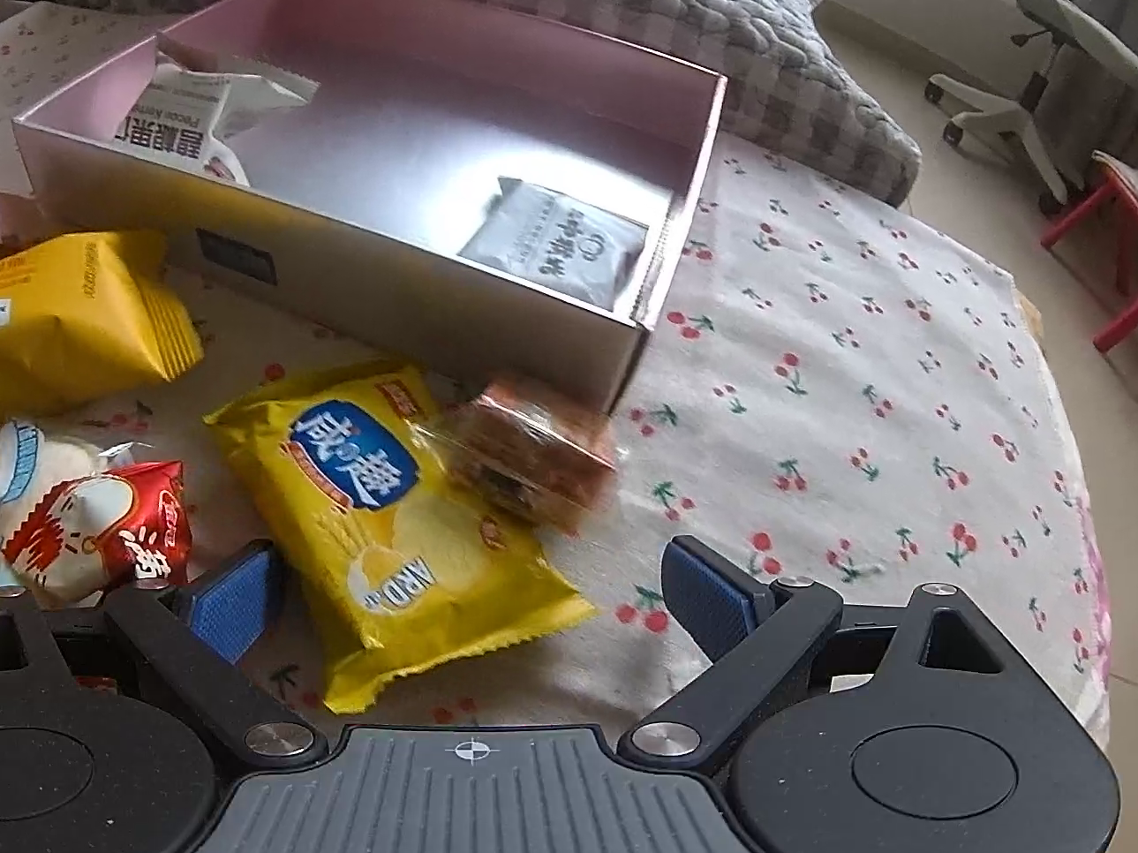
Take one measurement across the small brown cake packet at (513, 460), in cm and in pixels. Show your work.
Physical size: about 3.1 cm
Opposite edges: (492, 502), (550, 391)
Apparent size = sqrt((550 - 492)^2 + (502 - 391)^2) = 125 px
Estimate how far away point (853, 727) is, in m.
0.052
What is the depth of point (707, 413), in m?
0.201
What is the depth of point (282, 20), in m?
0.329
